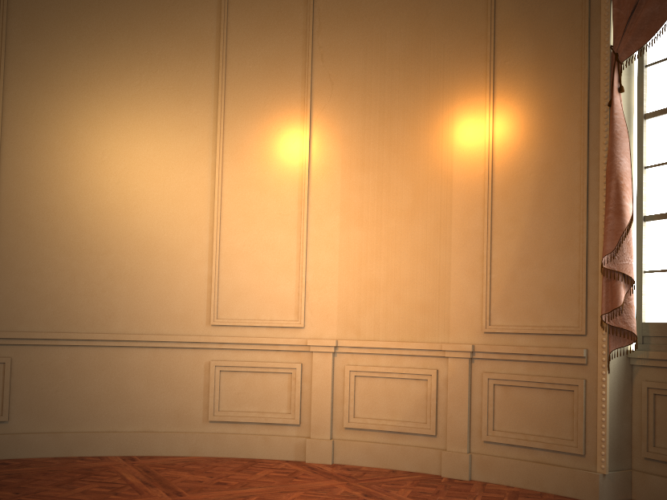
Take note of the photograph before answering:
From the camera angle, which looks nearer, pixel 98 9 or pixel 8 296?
pixel 8 296

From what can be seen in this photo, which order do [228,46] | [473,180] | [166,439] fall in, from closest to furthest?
[473,180]
[166,439]
[228,46]

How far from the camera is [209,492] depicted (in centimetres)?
407

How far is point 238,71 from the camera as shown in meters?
5.51

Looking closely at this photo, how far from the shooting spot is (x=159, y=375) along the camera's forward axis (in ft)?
17.2

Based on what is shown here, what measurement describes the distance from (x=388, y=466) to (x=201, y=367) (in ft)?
5.12

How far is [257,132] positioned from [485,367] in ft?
7.97

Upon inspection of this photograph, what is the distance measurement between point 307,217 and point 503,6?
1.97 meters

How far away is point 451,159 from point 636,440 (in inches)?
85.1

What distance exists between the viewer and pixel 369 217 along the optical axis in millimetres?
5164

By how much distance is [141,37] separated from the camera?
5496 millimetres

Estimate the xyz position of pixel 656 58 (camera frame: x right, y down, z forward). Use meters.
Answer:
(1.93, -1.14, 4.31)

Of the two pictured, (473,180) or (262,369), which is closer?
(473,180)

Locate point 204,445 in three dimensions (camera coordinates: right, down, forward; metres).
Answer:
(-0.95, 1.44, 5.18)

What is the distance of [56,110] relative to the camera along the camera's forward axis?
529 centimetres

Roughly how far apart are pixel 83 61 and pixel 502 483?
13.8 ft

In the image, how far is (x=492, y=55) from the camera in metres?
4.83

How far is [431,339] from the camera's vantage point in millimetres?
4860

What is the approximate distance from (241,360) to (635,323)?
274 cm

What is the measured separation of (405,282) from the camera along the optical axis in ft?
16.4

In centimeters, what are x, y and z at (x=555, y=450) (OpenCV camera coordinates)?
(136, 123, 426)

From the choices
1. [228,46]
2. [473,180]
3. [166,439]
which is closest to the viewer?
[473,180]

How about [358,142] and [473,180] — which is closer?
[473,180]
